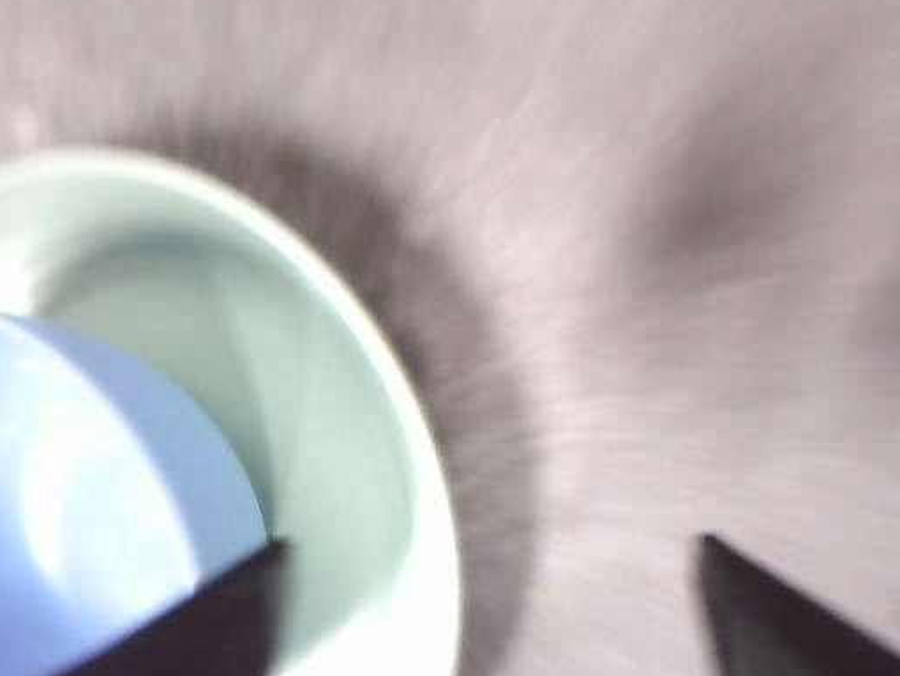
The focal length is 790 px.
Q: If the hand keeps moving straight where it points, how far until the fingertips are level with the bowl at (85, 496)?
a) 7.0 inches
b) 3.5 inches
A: b)
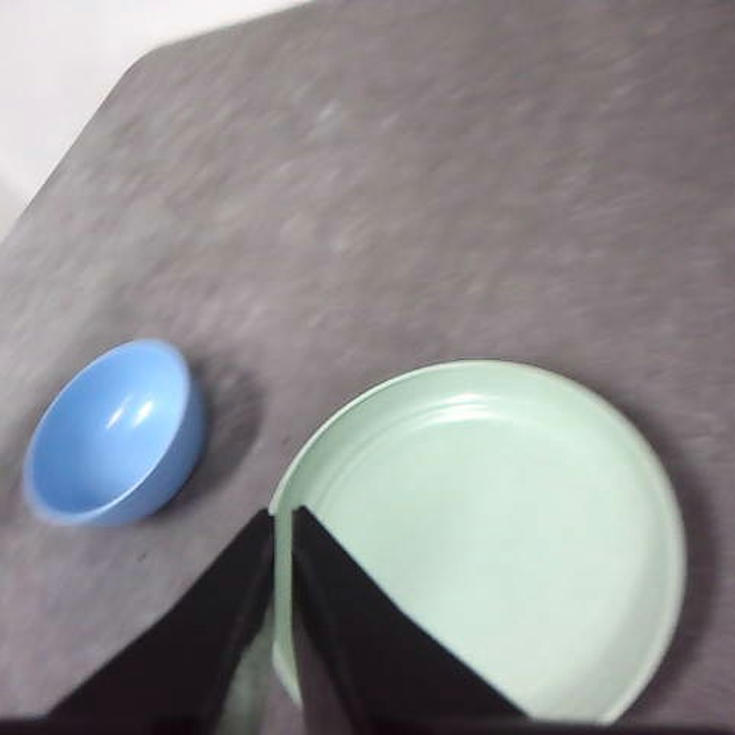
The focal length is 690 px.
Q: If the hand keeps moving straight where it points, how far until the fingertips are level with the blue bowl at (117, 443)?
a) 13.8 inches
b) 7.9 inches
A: a)
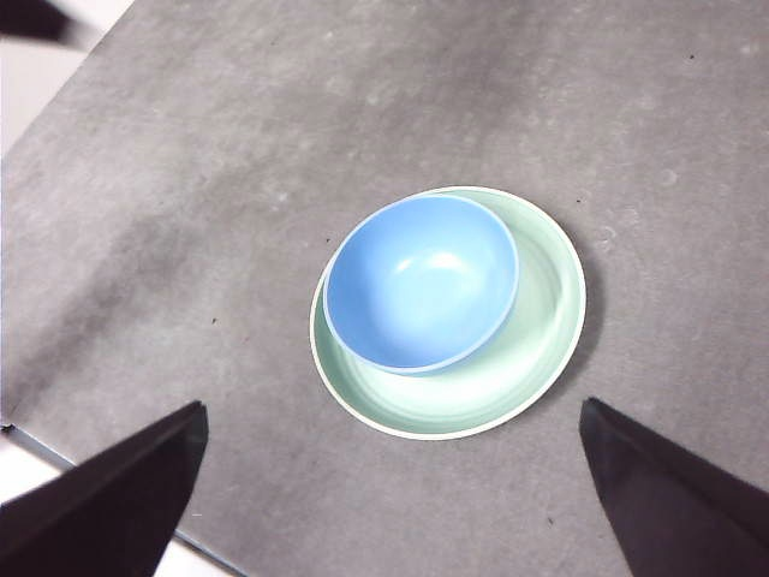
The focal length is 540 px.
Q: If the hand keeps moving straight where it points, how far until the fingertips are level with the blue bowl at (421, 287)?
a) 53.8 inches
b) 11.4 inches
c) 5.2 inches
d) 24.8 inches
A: b)
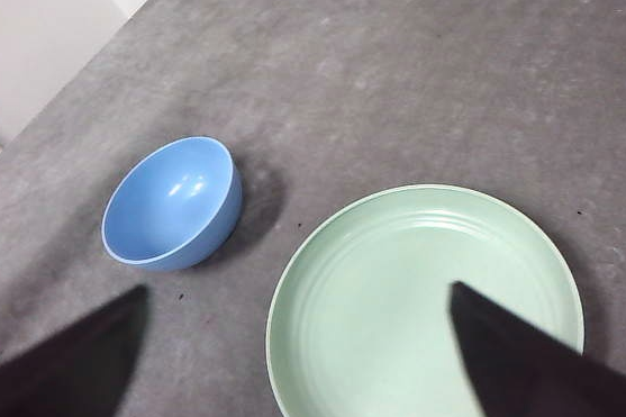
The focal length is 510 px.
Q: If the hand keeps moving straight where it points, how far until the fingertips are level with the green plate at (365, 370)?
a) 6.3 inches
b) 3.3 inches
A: a)
